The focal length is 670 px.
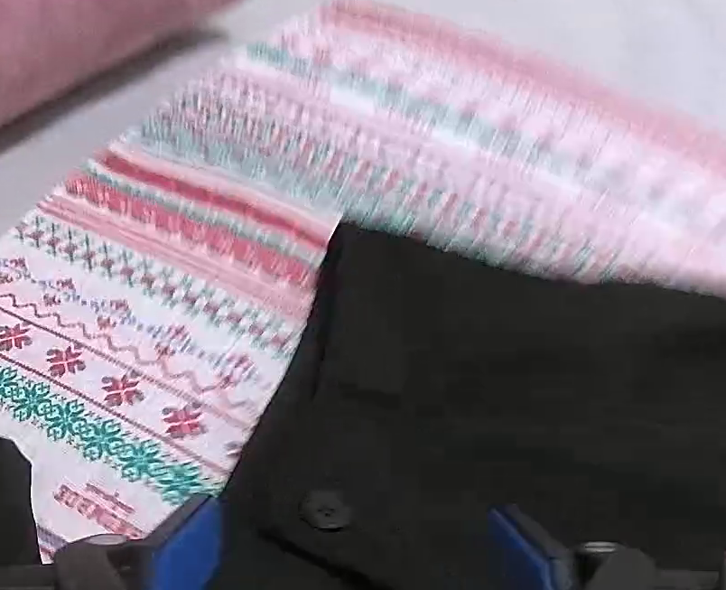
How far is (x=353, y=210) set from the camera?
328 mm

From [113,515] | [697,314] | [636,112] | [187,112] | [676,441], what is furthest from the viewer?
[636,112]

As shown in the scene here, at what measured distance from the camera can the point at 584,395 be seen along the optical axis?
10.04 inches

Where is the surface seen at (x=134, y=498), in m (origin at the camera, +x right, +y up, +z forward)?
(-0.076, -0.066, 0.203)

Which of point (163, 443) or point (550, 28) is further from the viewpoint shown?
point (550, 28)

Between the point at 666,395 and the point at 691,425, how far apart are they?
0.056 ft

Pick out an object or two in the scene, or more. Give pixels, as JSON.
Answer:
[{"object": "black button", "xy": [328, 510]}]

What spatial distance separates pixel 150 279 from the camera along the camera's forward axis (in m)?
0.271

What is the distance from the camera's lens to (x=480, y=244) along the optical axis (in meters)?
0.333

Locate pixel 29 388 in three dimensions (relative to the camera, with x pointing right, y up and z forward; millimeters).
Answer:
(-125, -33, 223)

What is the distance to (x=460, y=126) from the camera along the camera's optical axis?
0.415 meters

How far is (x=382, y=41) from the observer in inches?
18.94

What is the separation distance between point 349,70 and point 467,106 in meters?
0.083

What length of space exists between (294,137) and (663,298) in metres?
0.215

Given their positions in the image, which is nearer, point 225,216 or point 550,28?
point 225,216

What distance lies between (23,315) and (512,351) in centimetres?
20.1

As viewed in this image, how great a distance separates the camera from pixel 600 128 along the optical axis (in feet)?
1.525

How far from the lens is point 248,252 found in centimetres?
29.4
